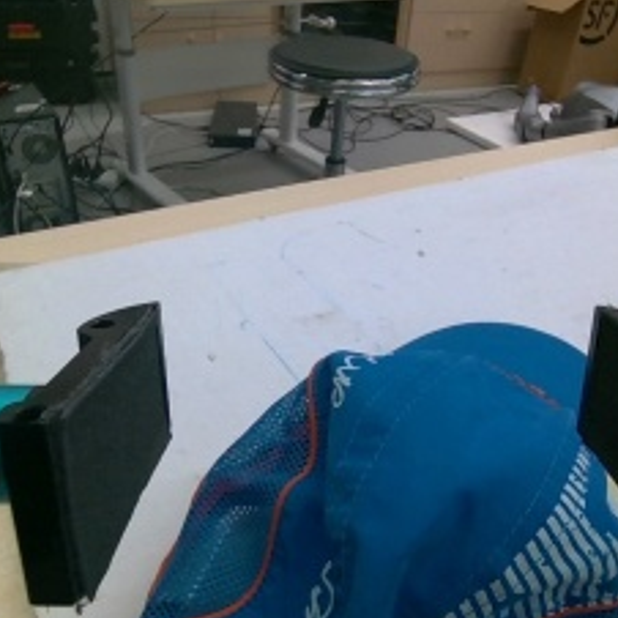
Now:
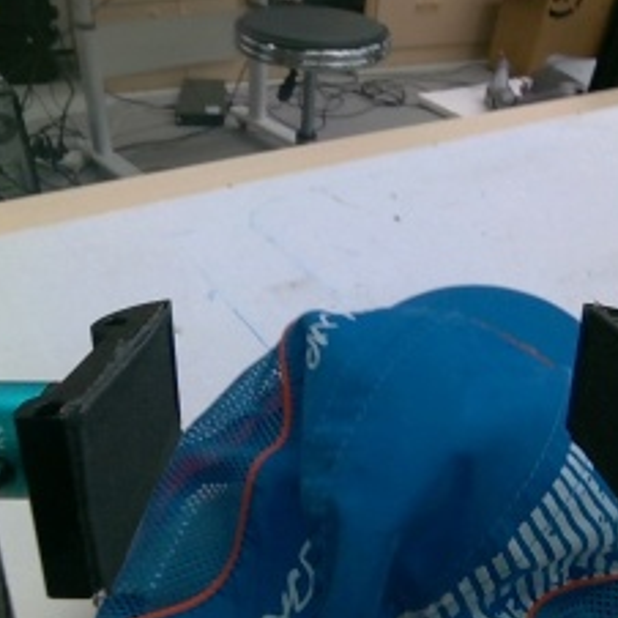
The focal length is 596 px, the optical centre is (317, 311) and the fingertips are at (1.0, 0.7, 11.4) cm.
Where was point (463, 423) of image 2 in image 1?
[469, 463]
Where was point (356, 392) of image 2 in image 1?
[375, 431]
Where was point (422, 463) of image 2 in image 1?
[432, 498]
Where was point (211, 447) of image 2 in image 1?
[243, 471]
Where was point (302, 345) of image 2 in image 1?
[328, 385]
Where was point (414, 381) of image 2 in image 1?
[427, 424]
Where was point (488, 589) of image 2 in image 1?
[487, 611]
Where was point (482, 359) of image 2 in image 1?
[490, 404]
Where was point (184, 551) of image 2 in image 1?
[219, 566]
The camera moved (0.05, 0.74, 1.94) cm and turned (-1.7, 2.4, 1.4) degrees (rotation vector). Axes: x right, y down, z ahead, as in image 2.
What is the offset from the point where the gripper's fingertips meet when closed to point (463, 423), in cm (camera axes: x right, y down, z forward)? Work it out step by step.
Same point in image 1: (469, 463)
Lens distortion: small
Corrected for the turn = (469, 463) rotated by (1.7, -2.4, -1.4) degrees = (445, 440)
Parallax in x = 445 - 463 = -18 px
Pixels from centre = 445 - 317 = 128 px
Depth = (focal length * move right - pixels from centre * move ahead) / parallax = (596 * 0.05 - 128 * 1.94) / (-18) = (29.8 - 248.32) / (-18) = -218.52 / (-18) = 12.1 cm
Right of the camera = (x - centre x) * depth / focal length = (463 - 317) * 12.1 / 596 = 3.0 cm
Down from the camera = (y - centre y) * depth / focal length = (423 - 311) * 12.1 / 596 = 2.3 cm
Offset = (right, down, depth) - fingertips = (3.0, 2.3, 12.1) - (1.0, 0.7, 11.4) = (2.0, 1.6, 0.7) cm
Would closing now pinch that exact spot? maybe
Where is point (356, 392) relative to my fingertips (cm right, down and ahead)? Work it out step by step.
Same point in image 1: (375, 431)
Lens distortion: small
Corrected for the turn = (375, 431) rotated by (1.7, -2.4, -1.4) degrees = (352, 411)
Parallax in y = 411 - 392 = 19 px
Pixels from centre = 411 - 311 = 100 px
Depth = (focal length * move down - pixels from centre * move ahead) / parallax = (596 * 0.74 - 100 * 1.94) / 19 = (441.04 - 194) / 19 = 247.04 / 19 = 13.0 cm
Right of the camera = (x - centre x) * depth / focal length = (356 - 317) * 13.0 / 596 = 0.9 cm
Down from the camera = (y - centre y) * depth / focal length = (392 - 311) * 13.0 / 596 = 1.8 cm
Offset = (right, down, depth) - fingertips = (0.9, 1.8, 13.0) - (1.0, 0.7, 11.4) = (-0.1, 1.1, 1.6) cm
Would closing now pinch that exact spot? maybe
